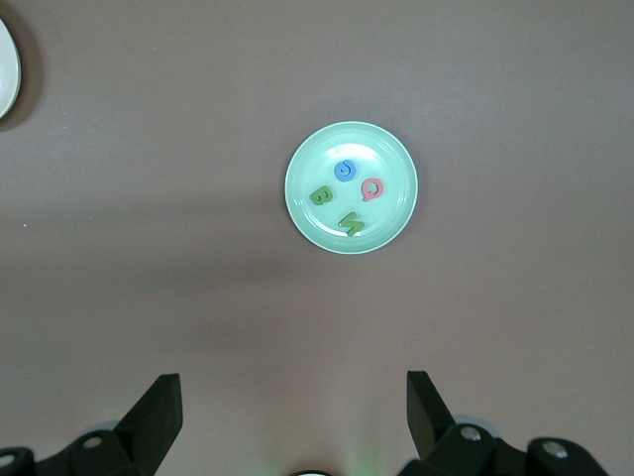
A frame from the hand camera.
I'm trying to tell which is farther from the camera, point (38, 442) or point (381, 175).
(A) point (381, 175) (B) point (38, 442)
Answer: (B)
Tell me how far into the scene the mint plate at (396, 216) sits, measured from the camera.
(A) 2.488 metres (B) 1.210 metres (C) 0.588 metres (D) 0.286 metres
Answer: (C)
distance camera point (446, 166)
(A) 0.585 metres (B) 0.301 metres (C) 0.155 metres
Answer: (A)
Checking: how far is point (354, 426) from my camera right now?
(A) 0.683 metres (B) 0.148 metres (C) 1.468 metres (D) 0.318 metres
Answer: (A)
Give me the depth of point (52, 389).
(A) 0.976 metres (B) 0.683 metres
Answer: (B)
